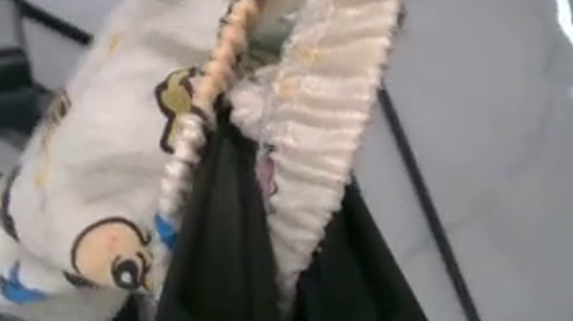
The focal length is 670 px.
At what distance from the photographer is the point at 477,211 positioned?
1.353m

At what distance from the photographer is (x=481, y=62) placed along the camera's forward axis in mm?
1512

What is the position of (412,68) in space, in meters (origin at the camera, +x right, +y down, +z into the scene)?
(0.259, -0.196, 1.426)

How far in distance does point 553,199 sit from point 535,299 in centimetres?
23.1

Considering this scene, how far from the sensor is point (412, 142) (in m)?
1.354

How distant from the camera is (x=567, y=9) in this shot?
1659mm

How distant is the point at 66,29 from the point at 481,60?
0.904 m

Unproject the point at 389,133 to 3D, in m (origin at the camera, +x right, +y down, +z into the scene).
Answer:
(0.197, -0.054, 1.330)

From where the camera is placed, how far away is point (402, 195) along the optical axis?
128.9 cm

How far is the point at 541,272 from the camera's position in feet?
4.462

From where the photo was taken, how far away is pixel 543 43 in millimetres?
1612

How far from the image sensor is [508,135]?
146.2cm

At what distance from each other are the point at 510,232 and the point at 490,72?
1.196ft

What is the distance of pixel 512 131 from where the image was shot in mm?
1471

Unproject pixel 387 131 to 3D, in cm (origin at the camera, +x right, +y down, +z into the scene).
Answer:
(19.3, -5.8, 132.9)
